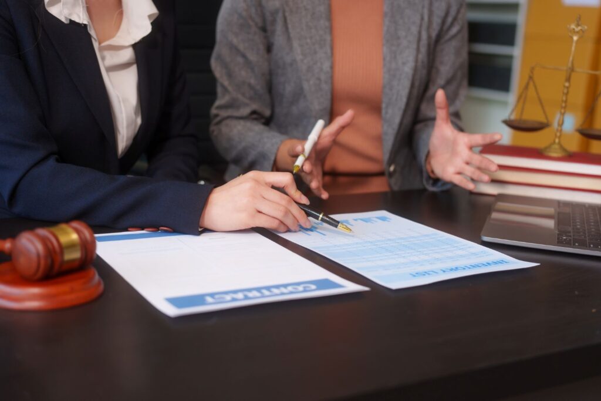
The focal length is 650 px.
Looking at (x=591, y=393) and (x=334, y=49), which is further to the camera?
(x=334, y=49)

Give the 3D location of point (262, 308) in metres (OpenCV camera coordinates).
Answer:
(-0.04, 0.11, 0.66)

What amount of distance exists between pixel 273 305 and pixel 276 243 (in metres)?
0.22

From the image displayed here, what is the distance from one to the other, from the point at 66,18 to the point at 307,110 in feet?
1.95

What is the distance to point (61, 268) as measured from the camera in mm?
645

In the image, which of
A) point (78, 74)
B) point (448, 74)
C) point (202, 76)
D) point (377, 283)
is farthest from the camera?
point (202, 76)

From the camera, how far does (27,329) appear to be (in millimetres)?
595

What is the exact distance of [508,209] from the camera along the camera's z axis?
112 centimetres

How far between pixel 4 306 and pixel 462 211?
780mm

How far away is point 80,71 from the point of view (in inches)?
42.2

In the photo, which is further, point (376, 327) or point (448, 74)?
point (448, 74)

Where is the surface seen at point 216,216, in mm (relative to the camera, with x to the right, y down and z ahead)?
(-117, 22, 903)

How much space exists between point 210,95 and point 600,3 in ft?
5.64

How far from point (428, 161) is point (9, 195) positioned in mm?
823

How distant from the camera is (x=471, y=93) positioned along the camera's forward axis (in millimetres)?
3521

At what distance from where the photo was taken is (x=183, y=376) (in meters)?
0.52

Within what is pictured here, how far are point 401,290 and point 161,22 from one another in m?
0.82

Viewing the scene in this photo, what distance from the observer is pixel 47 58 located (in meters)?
1.04

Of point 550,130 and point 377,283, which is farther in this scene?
point 550,130

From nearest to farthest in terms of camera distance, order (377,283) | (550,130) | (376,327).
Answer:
(376,327)
(377,283)
(550,130)

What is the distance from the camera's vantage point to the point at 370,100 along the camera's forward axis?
1530mm

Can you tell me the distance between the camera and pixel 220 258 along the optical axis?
2.59 feet

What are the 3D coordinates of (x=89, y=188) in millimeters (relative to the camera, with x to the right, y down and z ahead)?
(-301, -18, 931)
